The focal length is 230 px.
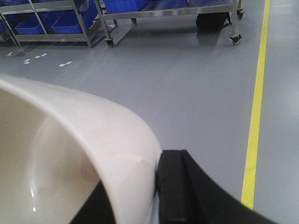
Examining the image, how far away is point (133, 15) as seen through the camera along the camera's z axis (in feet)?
7.67

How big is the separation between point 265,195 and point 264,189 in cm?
2.8

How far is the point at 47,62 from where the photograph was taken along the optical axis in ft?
8.80

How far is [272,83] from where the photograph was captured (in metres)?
1.66

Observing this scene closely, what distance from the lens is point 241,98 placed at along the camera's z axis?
1.61 metres

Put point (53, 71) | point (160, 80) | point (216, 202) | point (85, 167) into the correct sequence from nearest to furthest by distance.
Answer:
1. point (216, 202)
2. point (85, 167)
3. point (160, 80)
4. point (53, 71)

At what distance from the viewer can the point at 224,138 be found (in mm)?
1373

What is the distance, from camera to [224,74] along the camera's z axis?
6.057 feet

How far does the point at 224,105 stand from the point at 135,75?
864mm

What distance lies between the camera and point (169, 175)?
0.10m

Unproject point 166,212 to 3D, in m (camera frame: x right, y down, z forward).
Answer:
(0.006, 0.037, 0.079)

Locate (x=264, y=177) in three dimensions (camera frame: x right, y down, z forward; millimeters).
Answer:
(567, 366, 1145)

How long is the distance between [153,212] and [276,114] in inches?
60.88

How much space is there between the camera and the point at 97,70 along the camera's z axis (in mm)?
2303

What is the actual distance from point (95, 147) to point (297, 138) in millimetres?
1469

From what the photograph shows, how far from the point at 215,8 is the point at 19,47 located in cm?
267.3

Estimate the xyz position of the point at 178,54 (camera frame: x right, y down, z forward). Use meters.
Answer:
(0.288, -0.482, 2.237)

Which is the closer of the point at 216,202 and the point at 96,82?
the point at 216,202

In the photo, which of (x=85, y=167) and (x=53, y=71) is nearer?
(x=85, y=167)

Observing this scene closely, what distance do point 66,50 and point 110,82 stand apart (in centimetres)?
109.7

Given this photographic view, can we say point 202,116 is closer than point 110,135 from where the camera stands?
No

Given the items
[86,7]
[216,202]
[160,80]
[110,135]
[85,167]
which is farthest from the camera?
[86,7]

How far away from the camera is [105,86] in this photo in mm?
2046
